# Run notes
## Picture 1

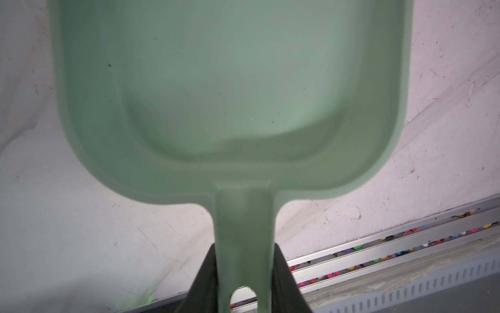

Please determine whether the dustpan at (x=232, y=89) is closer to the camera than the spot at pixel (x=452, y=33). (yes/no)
yes
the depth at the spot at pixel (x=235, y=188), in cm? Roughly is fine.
8 cm
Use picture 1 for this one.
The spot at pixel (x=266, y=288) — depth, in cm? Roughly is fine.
8 cm
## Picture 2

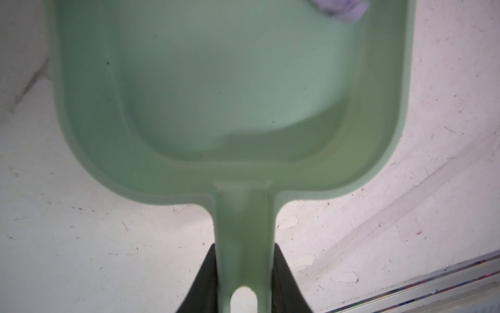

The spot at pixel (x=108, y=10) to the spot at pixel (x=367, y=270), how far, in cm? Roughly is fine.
27 cm
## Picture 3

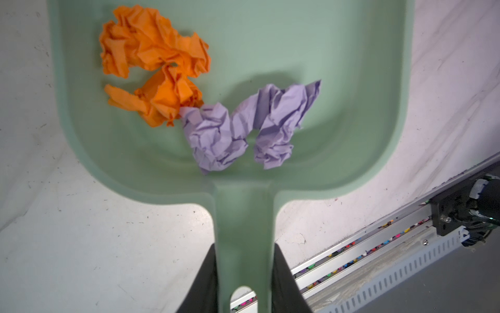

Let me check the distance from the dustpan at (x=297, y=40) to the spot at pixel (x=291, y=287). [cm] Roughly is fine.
10 cm
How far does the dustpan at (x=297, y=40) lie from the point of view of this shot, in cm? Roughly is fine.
9 cm
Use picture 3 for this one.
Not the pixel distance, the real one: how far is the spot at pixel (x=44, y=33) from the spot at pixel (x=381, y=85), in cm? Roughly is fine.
26 cm
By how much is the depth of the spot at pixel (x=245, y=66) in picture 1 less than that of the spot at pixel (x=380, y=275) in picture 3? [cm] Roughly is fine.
20 cm
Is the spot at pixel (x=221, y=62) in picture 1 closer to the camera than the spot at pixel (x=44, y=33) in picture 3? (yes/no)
yes
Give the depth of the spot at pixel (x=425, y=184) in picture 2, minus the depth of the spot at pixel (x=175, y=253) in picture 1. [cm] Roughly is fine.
-5 cm
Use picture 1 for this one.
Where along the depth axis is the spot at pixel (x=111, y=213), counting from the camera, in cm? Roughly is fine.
17 cm
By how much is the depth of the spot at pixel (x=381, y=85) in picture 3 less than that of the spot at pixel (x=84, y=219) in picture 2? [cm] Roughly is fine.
4 cm
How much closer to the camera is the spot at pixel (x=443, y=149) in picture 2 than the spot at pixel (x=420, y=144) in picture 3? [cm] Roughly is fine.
14 cm
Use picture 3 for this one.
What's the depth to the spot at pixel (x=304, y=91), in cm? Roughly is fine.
8 cm
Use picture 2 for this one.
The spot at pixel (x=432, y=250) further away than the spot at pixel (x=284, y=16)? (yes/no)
yes
